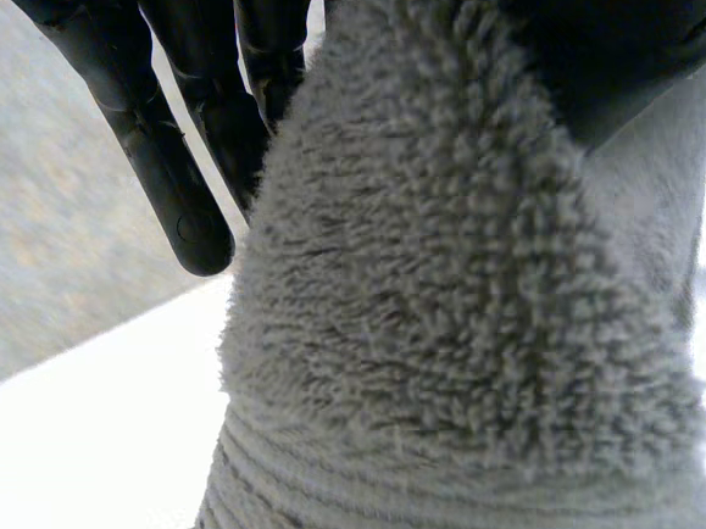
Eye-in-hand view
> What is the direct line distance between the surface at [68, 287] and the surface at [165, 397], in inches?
A straight line from the surface at [68, 287] to the surface at [165, 397] would be 11.5 inches long.
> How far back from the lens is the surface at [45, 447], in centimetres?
The camera is separated from the surface at [45, 447] by 45.6 centimetres.
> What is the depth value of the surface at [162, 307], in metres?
The surface at [162, 307] appears at a camera distance of 0.712 metres.
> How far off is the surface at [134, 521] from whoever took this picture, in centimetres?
From the lens, the surface at [134, 521] is about 33.6 centimetres away.
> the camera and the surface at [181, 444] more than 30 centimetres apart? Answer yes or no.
Yes.
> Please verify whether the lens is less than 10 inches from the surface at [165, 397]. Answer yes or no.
No.
